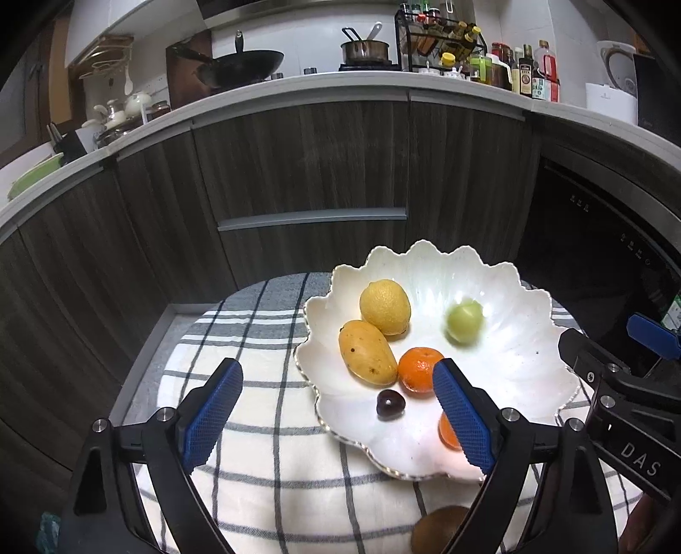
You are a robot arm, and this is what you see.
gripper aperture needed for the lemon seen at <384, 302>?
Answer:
6.0 cm.
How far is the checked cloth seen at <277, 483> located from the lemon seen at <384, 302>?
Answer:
20.7 cm.
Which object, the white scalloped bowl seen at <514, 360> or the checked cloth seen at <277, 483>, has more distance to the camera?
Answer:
The white scalloped bowl.
